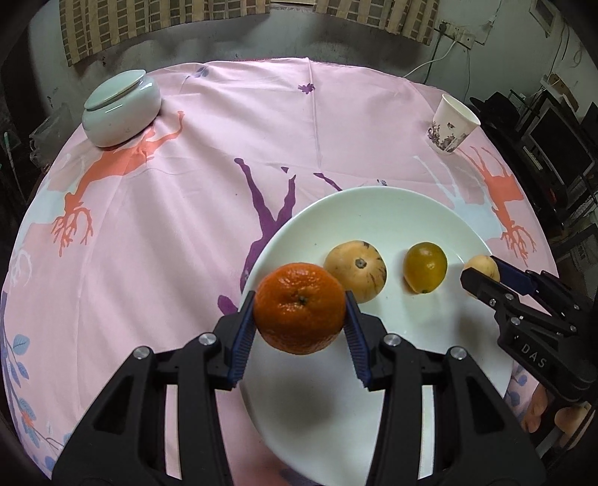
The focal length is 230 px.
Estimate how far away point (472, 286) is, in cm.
13.6
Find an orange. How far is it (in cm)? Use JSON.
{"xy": [299, 301], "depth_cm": 9.5}
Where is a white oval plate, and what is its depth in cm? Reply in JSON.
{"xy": [310, 409], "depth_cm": 12.7}
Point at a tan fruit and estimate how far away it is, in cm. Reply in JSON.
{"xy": [355, 264], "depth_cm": 15.2}
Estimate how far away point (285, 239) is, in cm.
16.0
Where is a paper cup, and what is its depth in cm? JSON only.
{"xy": [453, 122], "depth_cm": 24.4}
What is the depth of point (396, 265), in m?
0.19
